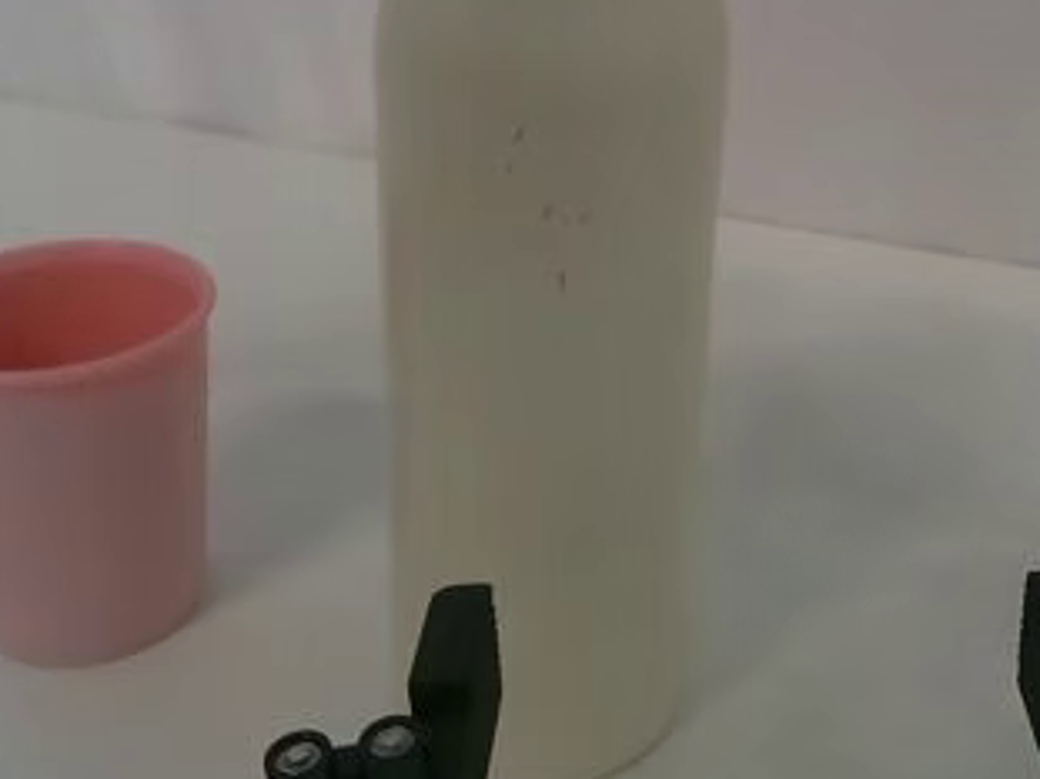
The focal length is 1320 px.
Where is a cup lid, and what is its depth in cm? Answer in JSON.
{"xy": [58, 446], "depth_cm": 27.7}
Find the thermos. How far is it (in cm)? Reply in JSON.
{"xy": [553, 342], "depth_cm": 24.1}
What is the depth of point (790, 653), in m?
0.327
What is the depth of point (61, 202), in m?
0.553
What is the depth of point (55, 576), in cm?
29.3
